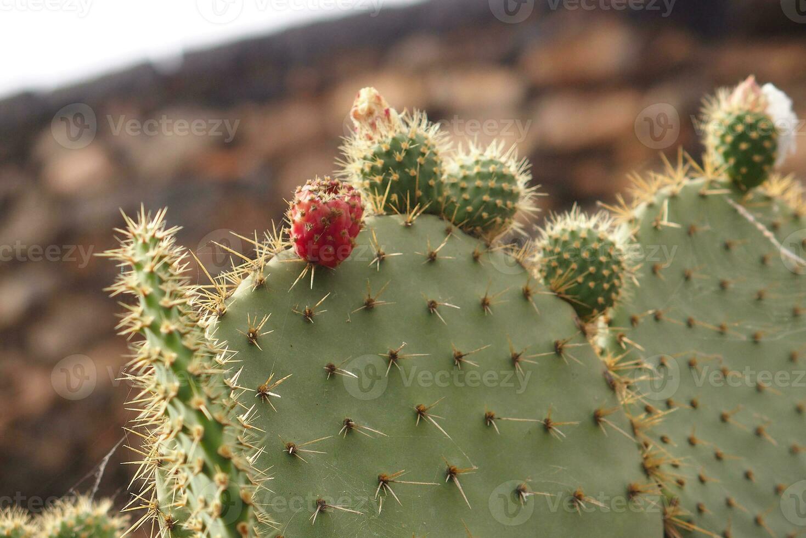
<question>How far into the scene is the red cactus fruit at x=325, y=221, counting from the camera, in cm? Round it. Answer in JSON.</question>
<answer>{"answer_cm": 38}</answer>
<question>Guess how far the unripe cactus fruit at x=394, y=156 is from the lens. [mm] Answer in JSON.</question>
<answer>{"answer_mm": 423}</answer>
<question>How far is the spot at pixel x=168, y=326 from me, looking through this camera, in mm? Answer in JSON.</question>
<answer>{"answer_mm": 299}</answer>
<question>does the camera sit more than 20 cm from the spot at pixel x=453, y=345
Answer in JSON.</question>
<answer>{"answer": true}</answer>
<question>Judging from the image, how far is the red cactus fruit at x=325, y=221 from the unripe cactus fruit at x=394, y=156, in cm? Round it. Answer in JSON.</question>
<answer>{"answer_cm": 7}</answer>
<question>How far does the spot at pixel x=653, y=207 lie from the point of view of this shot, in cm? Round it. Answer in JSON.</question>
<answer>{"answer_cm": 54}</answer>
